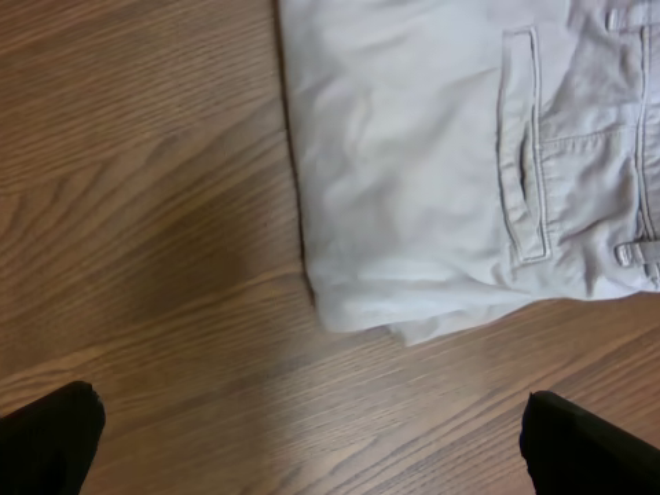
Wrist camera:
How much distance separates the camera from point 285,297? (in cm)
34.7 centimetres, roughly.
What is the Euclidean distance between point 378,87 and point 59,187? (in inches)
Approximately 9.4 inches.
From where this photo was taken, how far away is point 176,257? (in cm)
Depth: 33.2 centimetres.
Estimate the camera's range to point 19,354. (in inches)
About 13.0 inches.
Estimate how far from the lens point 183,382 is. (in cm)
It's 34.9 centimetres away.
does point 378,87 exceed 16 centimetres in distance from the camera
Yes
